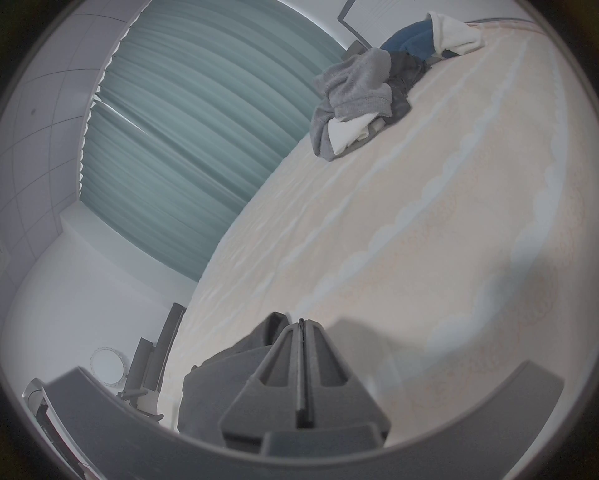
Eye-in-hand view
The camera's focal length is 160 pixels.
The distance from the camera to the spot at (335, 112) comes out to 21 cm.
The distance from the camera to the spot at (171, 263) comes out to 201 cm.
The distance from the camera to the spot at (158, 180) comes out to 136 cm.
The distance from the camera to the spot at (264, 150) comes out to 132 cm.
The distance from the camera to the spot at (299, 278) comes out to 16 cm.
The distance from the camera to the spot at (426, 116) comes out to 13 cm.
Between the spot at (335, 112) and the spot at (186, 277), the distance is 280 cm.
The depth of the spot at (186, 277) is 219 cm.
